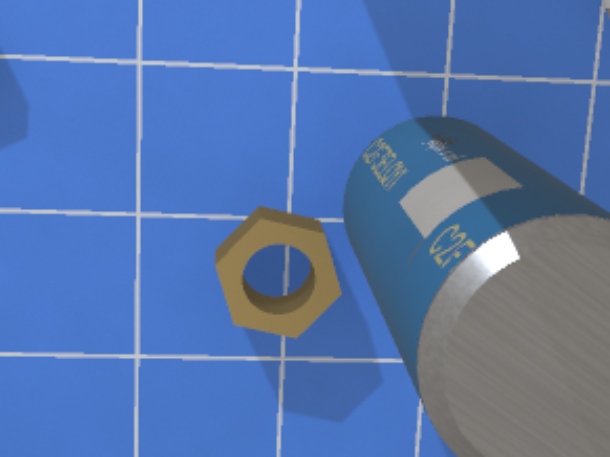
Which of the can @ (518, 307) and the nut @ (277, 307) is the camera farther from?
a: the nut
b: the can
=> a
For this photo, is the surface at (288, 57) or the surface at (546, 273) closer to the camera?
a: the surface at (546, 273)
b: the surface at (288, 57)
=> a
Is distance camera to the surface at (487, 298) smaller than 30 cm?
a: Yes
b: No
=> a
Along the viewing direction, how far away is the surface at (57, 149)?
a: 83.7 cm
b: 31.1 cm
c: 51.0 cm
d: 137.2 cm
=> b
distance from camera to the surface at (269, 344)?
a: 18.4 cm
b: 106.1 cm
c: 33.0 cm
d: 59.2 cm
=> c
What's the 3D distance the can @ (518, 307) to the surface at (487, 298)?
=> 0.6 cm
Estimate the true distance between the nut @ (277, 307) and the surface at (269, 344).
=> 1.9 cm
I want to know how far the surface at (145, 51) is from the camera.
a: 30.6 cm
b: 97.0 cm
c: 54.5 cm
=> a
